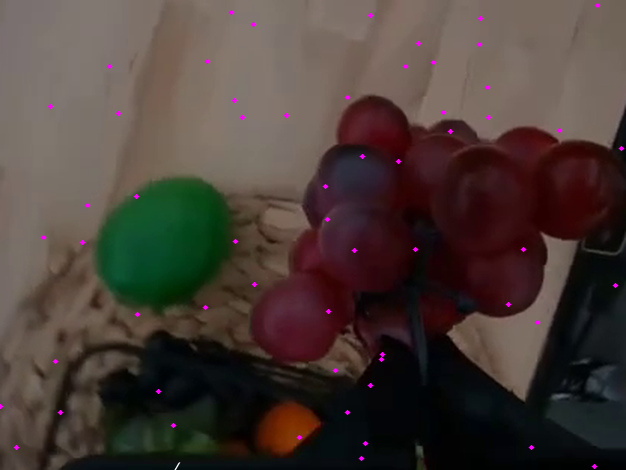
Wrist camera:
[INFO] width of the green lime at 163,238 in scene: 8.2 centimeters.
